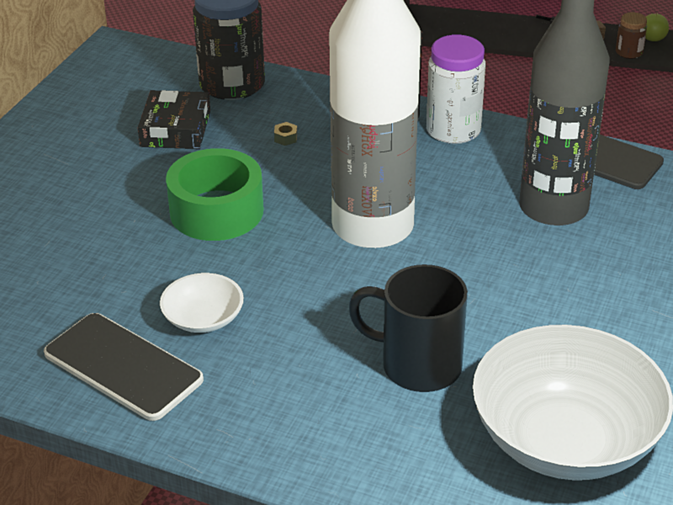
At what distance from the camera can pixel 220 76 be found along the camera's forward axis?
5.295 feet

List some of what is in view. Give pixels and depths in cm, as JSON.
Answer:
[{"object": "jar", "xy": [455, 89], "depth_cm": 151.1}, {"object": "nut", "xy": [285, 134], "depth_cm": 156.0}]

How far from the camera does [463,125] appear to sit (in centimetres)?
154.3

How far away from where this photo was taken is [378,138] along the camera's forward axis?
1.333 metres

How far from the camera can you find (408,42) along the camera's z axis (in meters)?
1.283

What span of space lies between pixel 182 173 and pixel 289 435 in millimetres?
367

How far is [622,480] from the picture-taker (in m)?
1.172

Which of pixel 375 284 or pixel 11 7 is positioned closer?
pixel 375 284

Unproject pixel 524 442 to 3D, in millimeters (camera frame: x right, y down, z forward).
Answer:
(167, 168, 1201)

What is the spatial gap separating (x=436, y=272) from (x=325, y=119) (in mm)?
406

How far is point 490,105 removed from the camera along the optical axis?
3.220 metres

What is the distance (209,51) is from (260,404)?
522 millimetres

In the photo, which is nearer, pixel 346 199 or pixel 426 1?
pixel 346 199

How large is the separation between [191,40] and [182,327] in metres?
2.260

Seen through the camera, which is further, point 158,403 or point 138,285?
point 138,285

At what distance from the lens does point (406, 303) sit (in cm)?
127.8

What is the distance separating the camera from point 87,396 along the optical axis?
1256 mm

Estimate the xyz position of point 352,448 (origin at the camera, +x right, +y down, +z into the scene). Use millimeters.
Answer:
(14, 174, 1204)
